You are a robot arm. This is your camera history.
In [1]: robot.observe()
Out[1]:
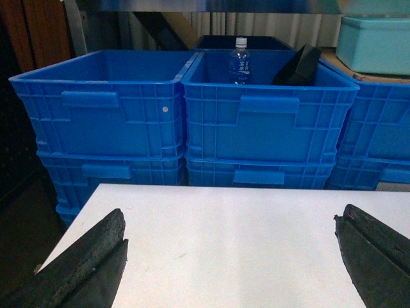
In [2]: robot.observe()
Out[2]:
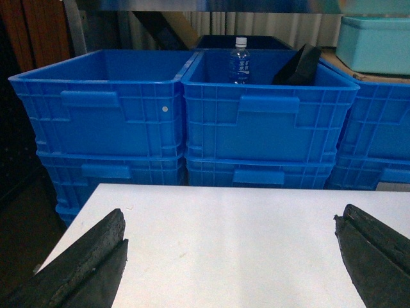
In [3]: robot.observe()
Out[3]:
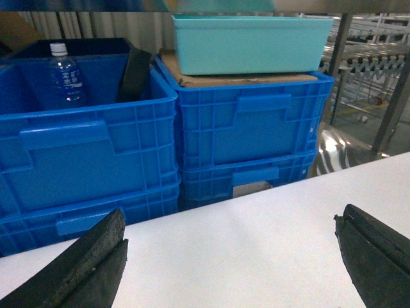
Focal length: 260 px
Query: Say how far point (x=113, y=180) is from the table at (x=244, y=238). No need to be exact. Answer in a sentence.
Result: The distance from point (x=113, y=180) to the table at (x=244, y=238) is 23 centimetres.
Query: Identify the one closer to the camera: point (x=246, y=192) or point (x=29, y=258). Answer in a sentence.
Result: In this photo, of point (x=246, y=192) and point (x=29, y=258), the one closer to the camera is point (x=29, y=258).
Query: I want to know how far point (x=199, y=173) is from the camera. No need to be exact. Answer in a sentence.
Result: Measured from the camera, point (x=199, y=173) is 50 centimetres away.
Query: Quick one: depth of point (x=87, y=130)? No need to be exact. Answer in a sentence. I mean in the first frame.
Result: In camera coordinates, point (x=87, y=130) has a depth of 51 centimetres.
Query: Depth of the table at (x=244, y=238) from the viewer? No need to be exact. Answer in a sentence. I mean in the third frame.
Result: Relative to the camera, the table at (x=244, y=238) sits at a depth of 42 centimetres.
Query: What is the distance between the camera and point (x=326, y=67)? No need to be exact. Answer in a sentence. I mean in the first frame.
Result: Point (x=326, y=67) appears at a camera distance of 64 centimetres.
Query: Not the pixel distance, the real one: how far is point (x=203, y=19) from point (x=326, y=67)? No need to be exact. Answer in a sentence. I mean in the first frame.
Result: The Euclidean distance from point (x=203, y=19) to point (x=326, y=67) measures 143 centimetres.
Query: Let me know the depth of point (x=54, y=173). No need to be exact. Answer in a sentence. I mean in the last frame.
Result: The camera sees point (x=54, y=173) at a depth of 37 centimetres.
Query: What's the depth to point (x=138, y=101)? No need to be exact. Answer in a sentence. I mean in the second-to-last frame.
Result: Point (x=138, y=101) has a depth from the camera of 47 centimetres.
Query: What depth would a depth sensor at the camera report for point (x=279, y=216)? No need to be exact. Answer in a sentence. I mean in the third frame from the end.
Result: Along the camera's viewing axis, point (x=279, y=216) is 47 centimetres out.
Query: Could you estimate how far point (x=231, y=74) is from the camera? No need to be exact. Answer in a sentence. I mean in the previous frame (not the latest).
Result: The z-distance from the camera to point (x=231, y=74) is 76 centimetres.
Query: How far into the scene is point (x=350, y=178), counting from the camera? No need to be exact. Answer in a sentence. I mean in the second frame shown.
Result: The z-distance from the camera to point (x=350, y=178) is 58 centimetres.
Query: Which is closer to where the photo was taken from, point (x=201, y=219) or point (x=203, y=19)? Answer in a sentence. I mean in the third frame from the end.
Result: In the comparison between point (x=201, y=219) and point (x=203, y=19), the closer to the camera is point (x=201, y=219).
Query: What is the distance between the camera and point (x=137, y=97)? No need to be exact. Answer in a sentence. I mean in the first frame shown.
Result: Point (x=137, y=97) is at a depth of 46 centimetres.
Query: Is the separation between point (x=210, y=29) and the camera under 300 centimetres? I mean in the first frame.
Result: yes
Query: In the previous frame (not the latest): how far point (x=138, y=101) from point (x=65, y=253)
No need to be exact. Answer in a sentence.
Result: Between point (x=138, y=101) and point (x=65, y=253), the distance is 42 centimetres.
